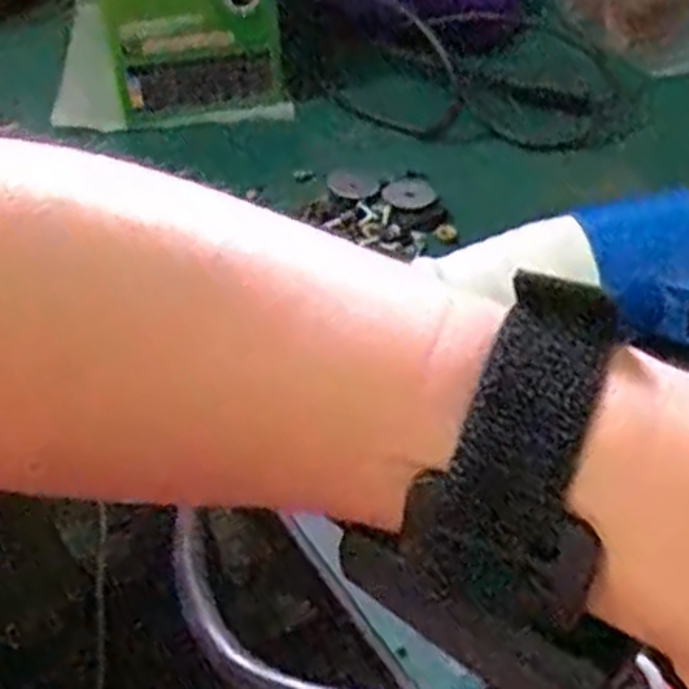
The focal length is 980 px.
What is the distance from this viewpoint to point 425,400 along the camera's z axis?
0.191 meters

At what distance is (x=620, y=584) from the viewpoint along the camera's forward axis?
17.5cm

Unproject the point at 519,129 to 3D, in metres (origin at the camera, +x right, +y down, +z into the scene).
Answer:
(0.101, -0.124, 0.559)

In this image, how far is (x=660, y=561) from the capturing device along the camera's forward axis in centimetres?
17.1

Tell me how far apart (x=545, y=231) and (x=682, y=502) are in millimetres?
266

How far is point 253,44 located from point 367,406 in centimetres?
42.9

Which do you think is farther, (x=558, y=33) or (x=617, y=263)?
(x=558, y=33)

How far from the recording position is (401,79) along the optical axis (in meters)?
0.575

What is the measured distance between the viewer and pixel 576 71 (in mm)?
596

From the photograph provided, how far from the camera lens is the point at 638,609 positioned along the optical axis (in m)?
0.176

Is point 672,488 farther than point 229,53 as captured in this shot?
No

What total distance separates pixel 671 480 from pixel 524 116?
0.426 metres

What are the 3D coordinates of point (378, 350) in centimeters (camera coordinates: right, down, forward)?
(0.7, 0.1, 19.1)

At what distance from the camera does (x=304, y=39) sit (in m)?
0.592

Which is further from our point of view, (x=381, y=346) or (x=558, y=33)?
(x=558, y=33)

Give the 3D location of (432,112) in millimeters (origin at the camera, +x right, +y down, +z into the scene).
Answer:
(51, -133, 555)

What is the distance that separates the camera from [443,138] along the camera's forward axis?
0.550 metres

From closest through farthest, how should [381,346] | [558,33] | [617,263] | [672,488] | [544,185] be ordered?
[672,488] → [381,346] → [617,263] → [544,185] → [558,33]

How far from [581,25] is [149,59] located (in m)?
0.292

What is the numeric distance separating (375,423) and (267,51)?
0.430 meters

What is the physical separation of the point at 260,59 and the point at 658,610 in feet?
1.559

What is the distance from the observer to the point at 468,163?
1.791ft

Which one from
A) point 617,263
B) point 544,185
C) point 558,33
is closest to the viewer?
point 617,263
